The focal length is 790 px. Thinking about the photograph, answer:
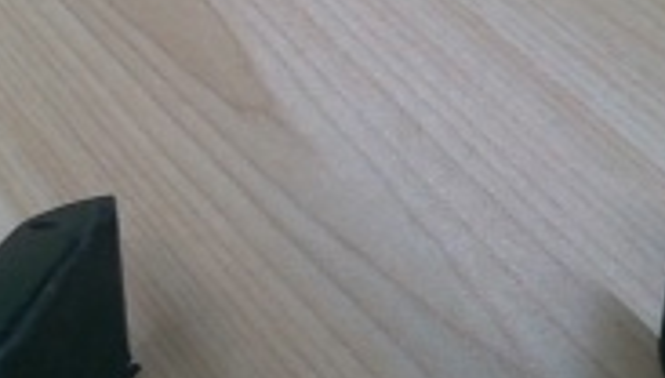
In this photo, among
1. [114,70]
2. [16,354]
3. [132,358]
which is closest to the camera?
[16,354]

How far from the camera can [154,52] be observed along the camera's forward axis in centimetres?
13.0

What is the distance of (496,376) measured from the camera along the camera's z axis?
0.338 ft

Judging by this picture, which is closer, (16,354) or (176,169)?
(16,354)

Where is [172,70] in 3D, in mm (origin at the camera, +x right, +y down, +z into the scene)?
(-26, -19, 128)

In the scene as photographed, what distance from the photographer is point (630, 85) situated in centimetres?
12.6

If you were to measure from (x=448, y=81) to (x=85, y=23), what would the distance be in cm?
6.2

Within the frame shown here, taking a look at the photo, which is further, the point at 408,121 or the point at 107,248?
the point at 408,121

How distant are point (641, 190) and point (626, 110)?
1.4 centimetres

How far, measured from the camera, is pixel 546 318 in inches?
4.21

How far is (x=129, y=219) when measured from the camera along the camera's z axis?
11.5cm

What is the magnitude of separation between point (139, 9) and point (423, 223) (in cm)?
6.2

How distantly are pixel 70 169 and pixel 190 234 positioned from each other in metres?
0.02

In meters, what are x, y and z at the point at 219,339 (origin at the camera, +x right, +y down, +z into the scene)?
(-0.015, 0.020, 0.105)

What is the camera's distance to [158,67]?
0.13 meters

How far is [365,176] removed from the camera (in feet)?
0.39

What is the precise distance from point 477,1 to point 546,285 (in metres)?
0.05

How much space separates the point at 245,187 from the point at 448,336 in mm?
37

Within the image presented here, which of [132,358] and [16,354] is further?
[132,358]

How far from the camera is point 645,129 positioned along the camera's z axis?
0.12 metres

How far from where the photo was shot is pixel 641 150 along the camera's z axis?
120mm

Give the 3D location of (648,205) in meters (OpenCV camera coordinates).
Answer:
(0.046, 0.002, 0.115)

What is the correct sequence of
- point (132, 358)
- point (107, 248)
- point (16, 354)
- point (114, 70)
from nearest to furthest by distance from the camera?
point (16, 354)
point (107, 248)
point (132, 358)
point (114, 70)
